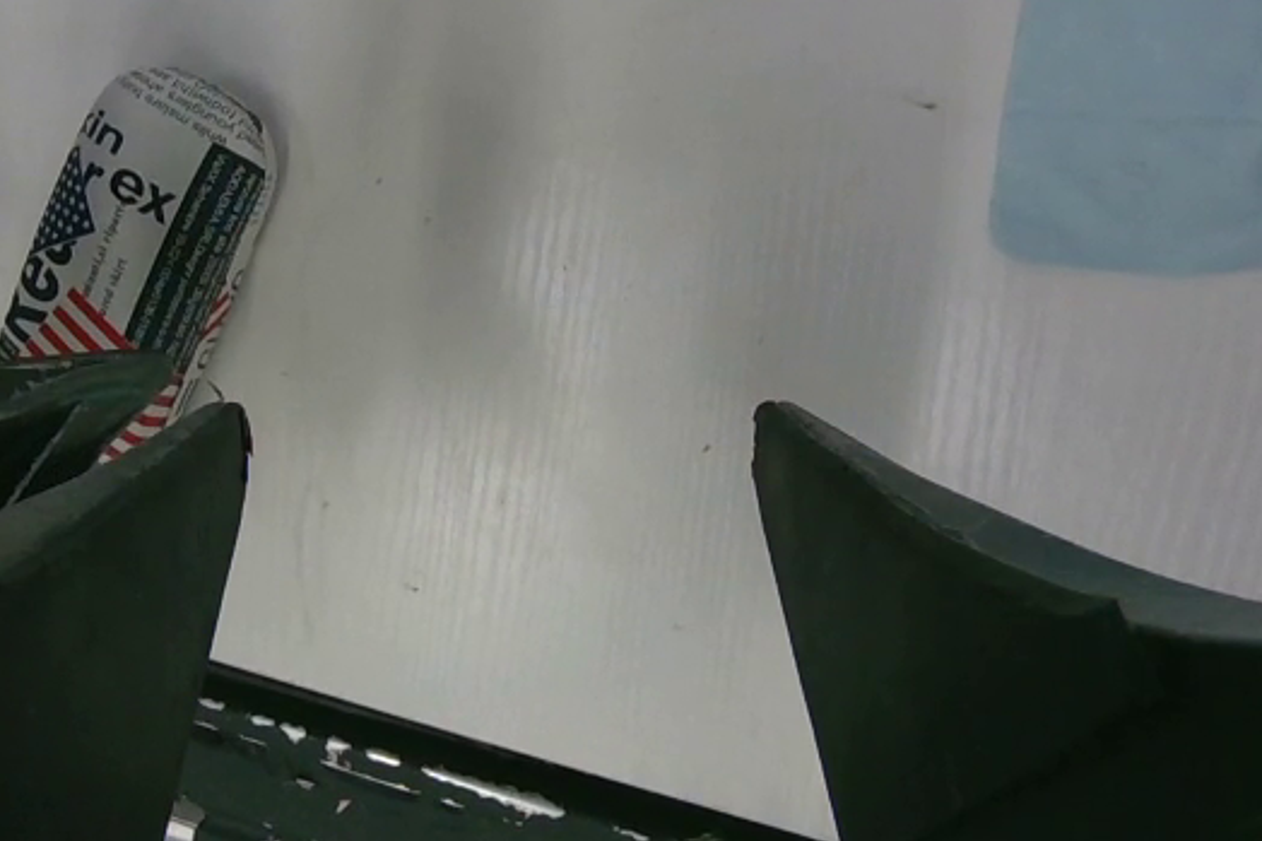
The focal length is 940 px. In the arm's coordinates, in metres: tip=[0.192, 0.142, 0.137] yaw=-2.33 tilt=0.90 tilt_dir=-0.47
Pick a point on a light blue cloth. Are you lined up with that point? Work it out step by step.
Light blue cloth: pixel (1140, 155)
Spot straight below the gripper: (655, 352)
Error right in the picture ≈ 0.119 m
Error up in the picture ≈ 0.051 m
Picture right, in the arm's axes = (cos(yaw), sin(yaw)) = (cos(-2.33), sin(-2.33)) = (-0.688, -0.725)
Picture up, in the arm's axes = (-sin(yaw), cos(yaw)) = (0.725, -0.688)
Move = error right × picture right + error up × picture up = 0.119 × (-0.688, -0.725) + 0.051 × (0.725, -0.688) = (-0.045, -0.121) m
New position = tip + move = (0.192, 0.142) + (-0.045, -0.121) = (0.147, 0.021) m
Distance to move = √((-0.045)² + (-0.121)²) = 0.129 m
Lined up (within 0.02 m)? 0.129 ≥ 0.02, so no
